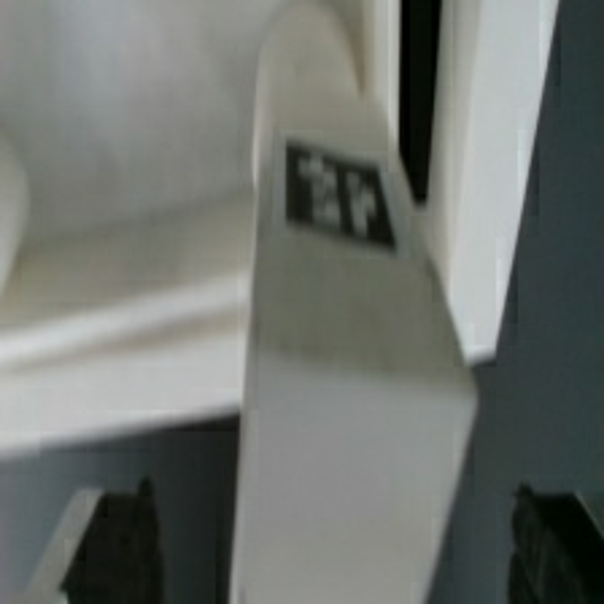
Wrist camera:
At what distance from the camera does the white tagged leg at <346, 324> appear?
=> approximately 6 cm
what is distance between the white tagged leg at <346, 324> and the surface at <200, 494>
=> approximately 19 cm
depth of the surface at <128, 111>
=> approximately 15 cm
